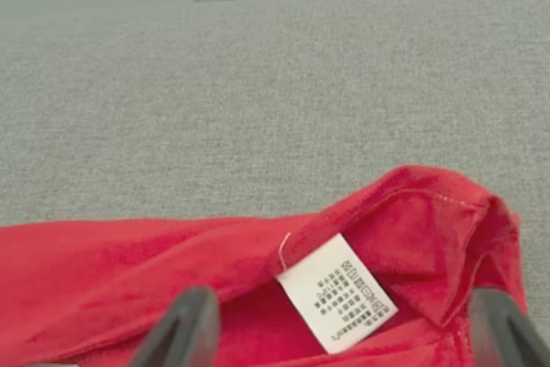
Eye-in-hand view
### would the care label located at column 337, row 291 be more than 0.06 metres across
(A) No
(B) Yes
A

